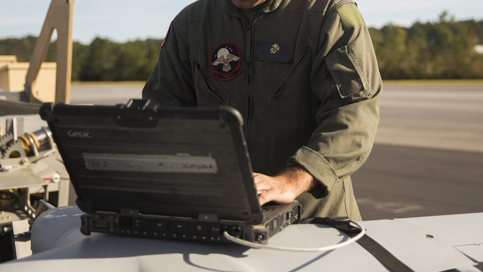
So how long's the laptop base at pixel (191, 225)?
[A] 0.6 ft
[B] 1.3 ft
-> B
Which lies at a shorter distance from the camera: the chest zipper at pixel (249, 68) or the laptop base at pixel (191, 225)?
[A] the chest zipper
[B] the laptop base
-> B
Distance between the rugged laptop at pixel (163, 173) and the chest zipper at pixel (249, 68) please
[A] 1.9 ft
[B] 1.3 ft
-> A
